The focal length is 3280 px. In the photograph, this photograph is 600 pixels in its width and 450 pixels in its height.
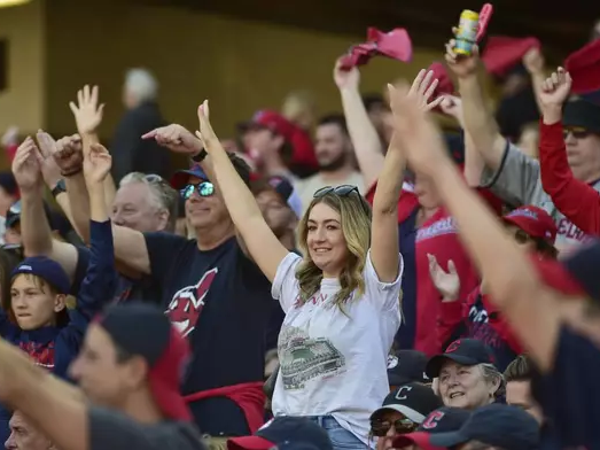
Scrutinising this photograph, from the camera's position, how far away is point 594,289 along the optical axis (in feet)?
25.4

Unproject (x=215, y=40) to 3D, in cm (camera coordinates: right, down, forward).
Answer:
(-76, -164, 2923)

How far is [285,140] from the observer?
23234 mm

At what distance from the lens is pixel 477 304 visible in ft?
48.2

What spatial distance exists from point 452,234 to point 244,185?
2.70 metres

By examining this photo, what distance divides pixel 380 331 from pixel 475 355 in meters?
0.95

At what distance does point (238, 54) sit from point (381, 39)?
1241 cm

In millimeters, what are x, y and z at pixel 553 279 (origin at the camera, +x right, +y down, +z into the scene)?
(613, 132, 7930)

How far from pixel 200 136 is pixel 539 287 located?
224 inches

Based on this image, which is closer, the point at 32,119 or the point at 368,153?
the point at 368,153

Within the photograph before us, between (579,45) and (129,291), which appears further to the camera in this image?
(579,45)

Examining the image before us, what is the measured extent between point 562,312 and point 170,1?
20.9 m

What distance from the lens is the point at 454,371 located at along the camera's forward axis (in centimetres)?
1284

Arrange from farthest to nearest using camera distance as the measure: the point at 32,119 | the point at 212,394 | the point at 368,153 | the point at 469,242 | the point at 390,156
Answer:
the point at 32,119 → the point at 368,153 → the point at 212,394 → the point at 390,156 → the point at 469,242

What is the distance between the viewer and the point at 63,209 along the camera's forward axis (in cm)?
1703

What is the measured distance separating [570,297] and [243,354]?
6.16 meters

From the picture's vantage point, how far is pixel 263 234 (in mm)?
12687

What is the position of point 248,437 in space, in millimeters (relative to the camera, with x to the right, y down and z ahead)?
(-160, 659, 10148)

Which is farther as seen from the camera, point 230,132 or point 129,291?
point 230,132

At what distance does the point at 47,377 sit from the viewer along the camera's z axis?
8343mm

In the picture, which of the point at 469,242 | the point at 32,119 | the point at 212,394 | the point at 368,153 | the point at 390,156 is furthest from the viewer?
the point at 32,119

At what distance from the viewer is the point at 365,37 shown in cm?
2988

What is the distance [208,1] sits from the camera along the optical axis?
28937 millimetres
